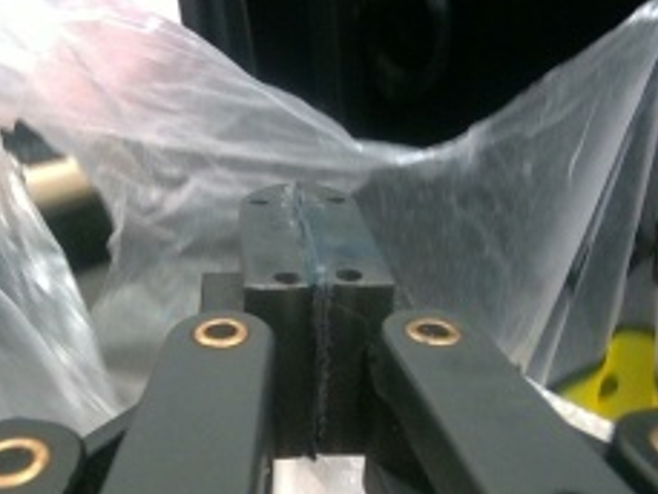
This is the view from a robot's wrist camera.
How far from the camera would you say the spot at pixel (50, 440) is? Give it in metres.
0.059
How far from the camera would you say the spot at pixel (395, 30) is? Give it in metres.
1.393
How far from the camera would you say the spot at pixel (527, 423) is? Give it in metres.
0.065
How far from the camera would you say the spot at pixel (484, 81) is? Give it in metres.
1.357
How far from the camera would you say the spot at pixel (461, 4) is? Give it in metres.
1.319
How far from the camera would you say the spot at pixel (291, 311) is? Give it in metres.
0.088
